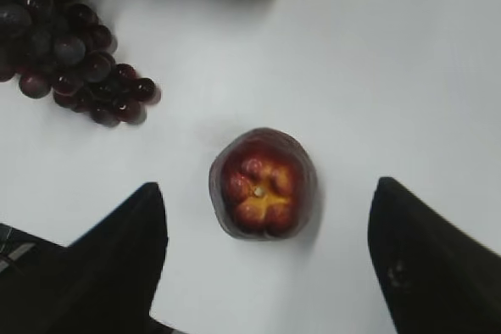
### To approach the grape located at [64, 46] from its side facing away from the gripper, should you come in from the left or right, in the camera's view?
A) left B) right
A

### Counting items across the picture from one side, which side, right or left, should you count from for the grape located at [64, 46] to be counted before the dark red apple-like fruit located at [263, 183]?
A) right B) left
B

